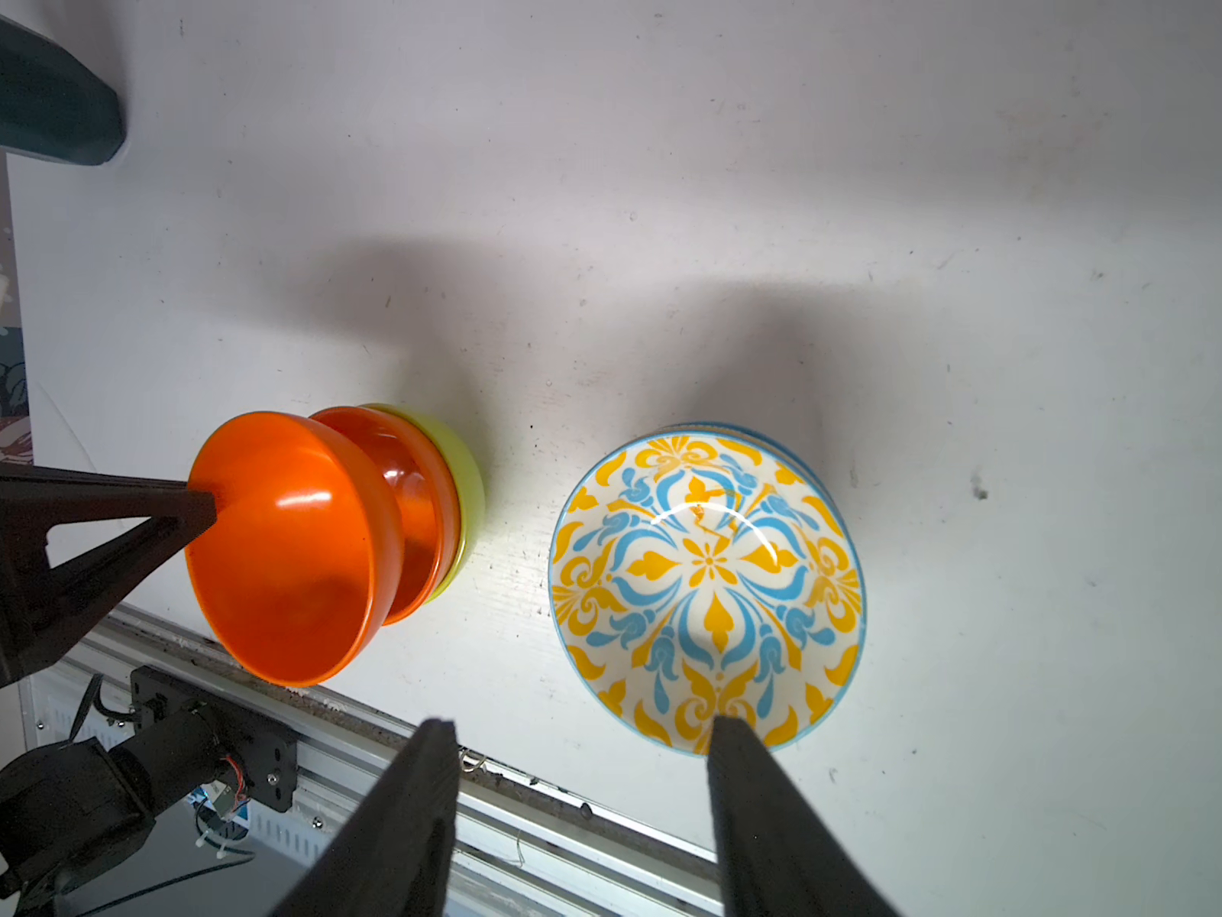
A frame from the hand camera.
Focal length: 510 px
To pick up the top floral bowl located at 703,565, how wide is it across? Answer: 12.0 cm
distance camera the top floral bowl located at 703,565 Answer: 24.1 cm
